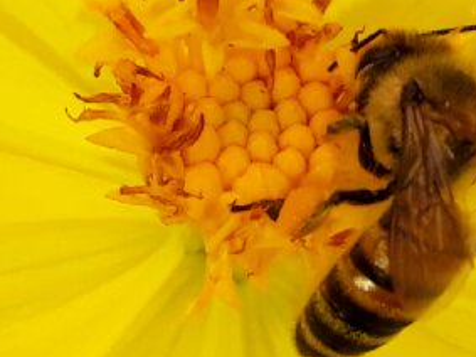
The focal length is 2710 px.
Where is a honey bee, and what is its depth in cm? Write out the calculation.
Position in the image: (421, 199)
Endpoints: (401, 330), (441, 31)
Apparent size = √((441 - 401)² + (330 - 31)²) = 302 px
True size ≈ 1.2 cm
Distance from the camera = focal length × true size / apparent size = 2710 × 1.2 / 302 = 10.8 cm
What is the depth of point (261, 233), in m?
0.105
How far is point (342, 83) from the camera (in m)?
0.108
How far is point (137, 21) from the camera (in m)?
0.106
